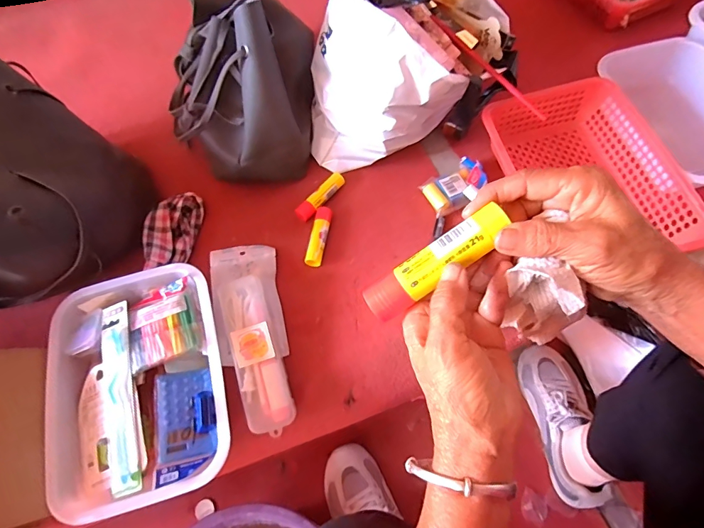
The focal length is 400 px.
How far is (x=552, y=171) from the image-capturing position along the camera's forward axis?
23.7 cm

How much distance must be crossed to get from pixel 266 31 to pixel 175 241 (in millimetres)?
351

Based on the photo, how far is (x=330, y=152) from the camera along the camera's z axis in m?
0.69

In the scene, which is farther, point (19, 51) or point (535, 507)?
point (19, 51)

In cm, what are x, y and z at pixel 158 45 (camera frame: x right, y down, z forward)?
(-48.0, -54.1, 98.7)

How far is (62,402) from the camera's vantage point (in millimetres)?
515

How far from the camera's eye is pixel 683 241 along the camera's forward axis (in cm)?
58.1

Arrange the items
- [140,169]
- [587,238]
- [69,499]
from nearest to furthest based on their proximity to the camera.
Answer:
[587,238]
[69,499]
[140,169]

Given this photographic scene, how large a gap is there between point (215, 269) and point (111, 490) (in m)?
0.31

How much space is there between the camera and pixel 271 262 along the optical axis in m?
0.63

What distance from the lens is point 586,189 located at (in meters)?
0.23

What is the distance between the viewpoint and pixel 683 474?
335 mm

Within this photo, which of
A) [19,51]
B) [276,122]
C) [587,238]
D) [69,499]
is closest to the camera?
[587,238]

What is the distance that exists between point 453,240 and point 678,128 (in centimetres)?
74.9

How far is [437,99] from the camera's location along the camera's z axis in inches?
22.51

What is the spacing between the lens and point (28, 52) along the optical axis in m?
0.94

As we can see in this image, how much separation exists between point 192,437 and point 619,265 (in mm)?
491

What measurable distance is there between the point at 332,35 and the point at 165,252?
1.367ft

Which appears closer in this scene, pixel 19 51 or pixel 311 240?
pixel 311 240

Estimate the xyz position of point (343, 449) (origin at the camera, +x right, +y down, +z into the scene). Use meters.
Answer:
(-0.013, 0.299, 0.638)

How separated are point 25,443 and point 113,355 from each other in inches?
5.69

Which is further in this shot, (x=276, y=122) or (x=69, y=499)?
(x=276, y=122)

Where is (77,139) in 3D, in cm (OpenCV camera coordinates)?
(-41.0, -18.6, 59.7)
